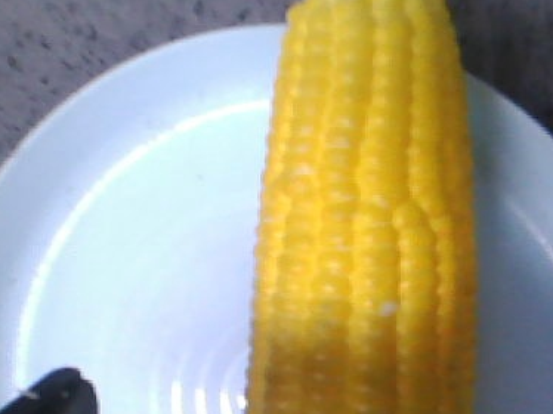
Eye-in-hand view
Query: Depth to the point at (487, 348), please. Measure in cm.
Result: The camera is 17.7 centimetres from the point at (487, 348).
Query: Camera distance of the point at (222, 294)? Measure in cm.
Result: I'd say 19.4 centimetres.
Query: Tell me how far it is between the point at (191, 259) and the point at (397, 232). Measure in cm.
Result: Estimated: 8.4 centimetres.
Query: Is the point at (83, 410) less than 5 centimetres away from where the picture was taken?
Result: no
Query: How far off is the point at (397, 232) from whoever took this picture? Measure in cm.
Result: 12.6 centimetres from the camera.
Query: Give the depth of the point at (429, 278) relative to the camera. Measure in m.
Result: Around 0.126 metres.
